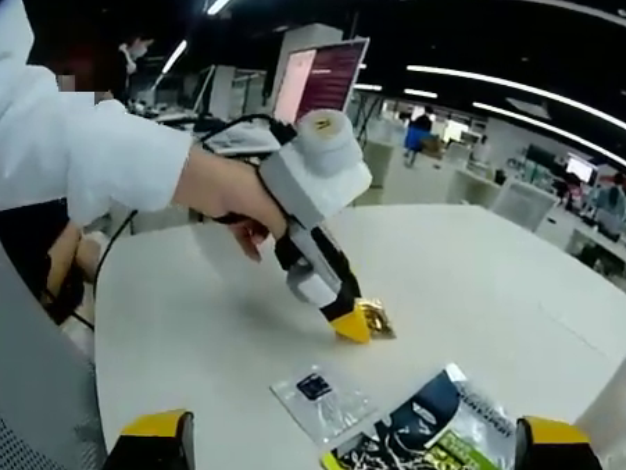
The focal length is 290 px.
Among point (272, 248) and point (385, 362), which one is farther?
point (272, 248)

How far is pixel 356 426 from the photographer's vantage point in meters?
0.182

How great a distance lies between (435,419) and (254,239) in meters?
0.215

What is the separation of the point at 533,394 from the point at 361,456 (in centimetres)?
20.5

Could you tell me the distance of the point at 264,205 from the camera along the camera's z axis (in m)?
0.217

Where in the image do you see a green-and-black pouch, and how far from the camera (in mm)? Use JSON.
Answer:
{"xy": [426, 463], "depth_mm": 147}

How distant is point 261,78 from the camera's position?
4343mm

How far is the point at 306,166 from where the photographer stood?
20.3cm

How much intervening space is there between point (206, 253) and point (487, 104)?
18.499ft

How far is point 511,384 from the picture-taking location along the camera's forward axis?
0.222 metres

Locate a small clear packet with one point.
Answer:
[321,399]

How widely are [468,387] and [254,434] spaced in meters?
0.195

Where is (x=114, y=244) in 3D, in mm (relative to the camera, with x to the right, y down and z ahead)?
(-319, 0, 393)

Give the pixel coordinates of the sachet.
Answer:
[372, 316]

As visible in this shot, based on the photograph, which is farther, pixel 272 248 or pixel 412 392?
pixel 272 248

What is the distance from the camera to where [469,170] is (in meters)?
2.460

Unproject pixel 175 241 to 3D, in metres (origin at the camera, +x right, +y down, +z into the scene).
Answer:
(-0.213, 0.003, 0.421)

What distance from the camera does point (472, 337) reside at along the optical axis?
292 millimetres

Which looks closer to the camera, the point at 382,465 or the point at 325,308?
the point at 382,465

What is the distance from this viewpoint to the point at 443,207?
2.833 ft
